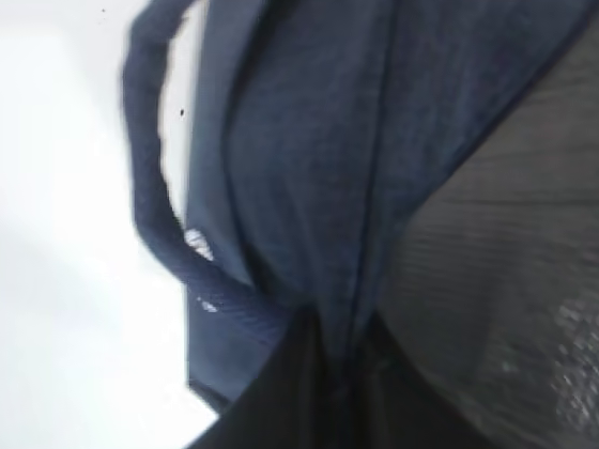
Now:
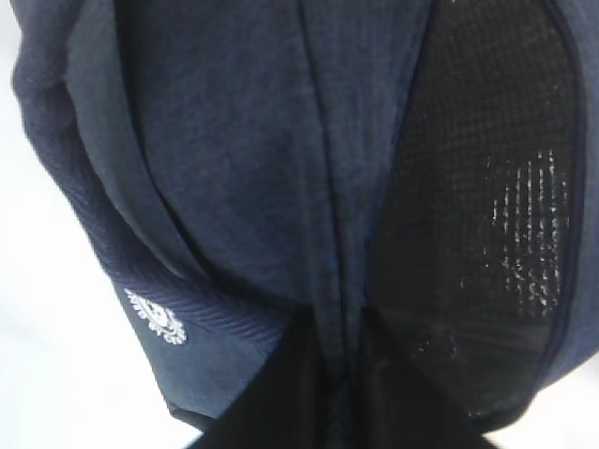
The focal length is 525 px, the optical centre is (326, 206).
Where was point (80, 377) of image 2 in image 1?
[152, 333]
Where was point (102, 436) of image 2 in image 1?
[165, 392]
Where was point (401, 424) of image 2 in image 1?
on the gripper
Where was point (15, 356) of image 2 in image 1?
[93, 307]
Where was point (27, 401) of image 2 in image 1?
[99, 351]
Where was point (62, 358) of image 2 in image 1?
[137, 313]
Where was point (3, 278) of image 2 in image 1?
[92, 231]
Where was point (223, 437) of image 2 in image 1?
on the gripper
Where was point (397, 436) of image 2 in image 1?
on the gripper
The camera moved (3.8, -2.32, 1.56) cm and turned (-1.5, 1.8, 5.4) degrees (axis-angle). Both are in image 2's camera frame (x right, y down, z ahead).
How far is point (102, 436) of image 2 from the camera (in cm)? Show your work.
Same point in image 1: (165, 392)
Lens distortion: small
Without the rotation = (165, 392) rotated by (1.5, -1.8, -5.4) degrees = (166, 393)
Disparity in x = 166 − 102 = 64 px
Pixels from centre = 166 − 326 = -160 px
Depth = (focal length × move right − pixels from centre × move ahead) / disparity = (525 × 3.8 − (-160) × 1.56) / 64 = (1995 − (-249.6)) / 64 = 2244.6 / 64 = 35.1 cm
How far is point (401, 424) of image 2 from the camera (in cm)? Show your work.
Same point in image 1: it moves with the camera, so can't triangulate
Estimated depth ≈ 7.4 cm
